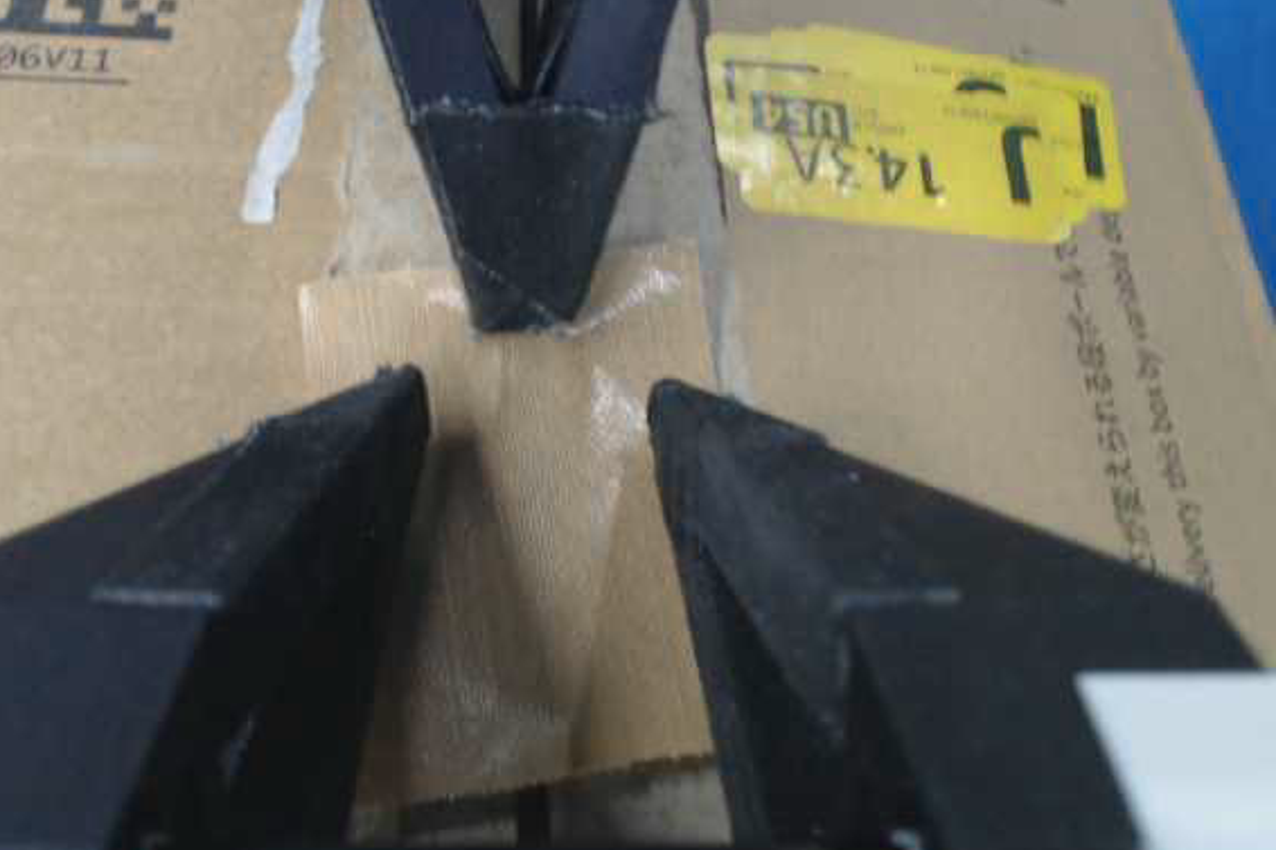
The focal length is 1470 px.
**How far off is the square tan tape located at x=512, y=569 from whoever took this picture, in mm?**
160 millimetres

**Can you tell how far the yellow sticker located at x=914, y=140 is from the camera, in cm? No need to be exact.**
21 centimetres

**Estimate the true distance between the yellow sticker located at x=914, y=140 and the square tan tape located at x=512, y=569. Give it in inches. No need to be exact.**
4 inches

